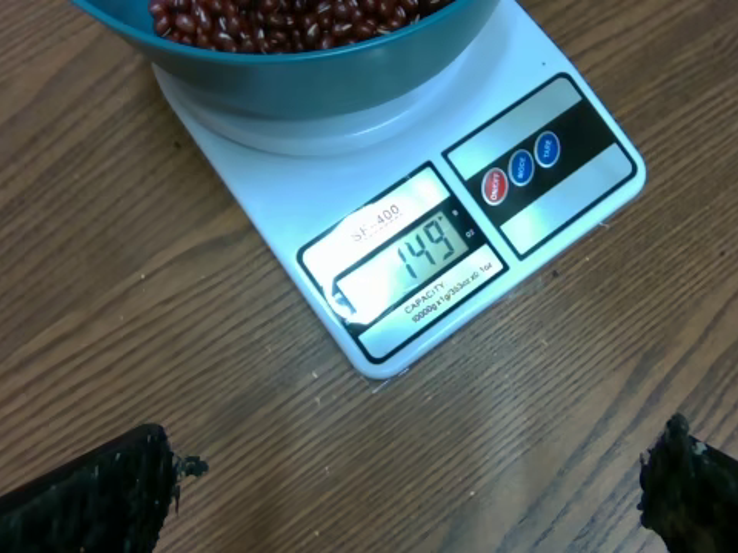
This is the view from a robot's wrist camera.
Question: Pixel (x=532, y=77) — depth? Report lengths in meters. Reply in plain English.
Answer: In this image, the depth of pixel (x=532, y=77) is roughly 0.210 m.

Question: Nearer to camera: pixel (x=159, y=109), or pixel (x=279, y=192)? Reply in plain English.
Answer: Of pixel (x=159, y=109) and pixel (x=279, y=192), the shallower in depth is pixel (x=279, y=192).

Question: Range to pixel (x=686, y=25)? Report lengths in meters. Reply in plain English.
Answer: Along the camera's viewing axis, pixel (x=686, y=25) is 0.234 m out.

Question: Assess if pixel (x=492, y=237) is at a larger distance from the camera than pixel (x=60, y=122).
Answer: No.

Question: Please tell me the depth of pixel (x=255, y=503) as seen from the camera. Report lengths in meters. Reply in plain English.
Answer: Relative to the camera, pixel (x=255, y=503) sits at a depth of 0.204 m.

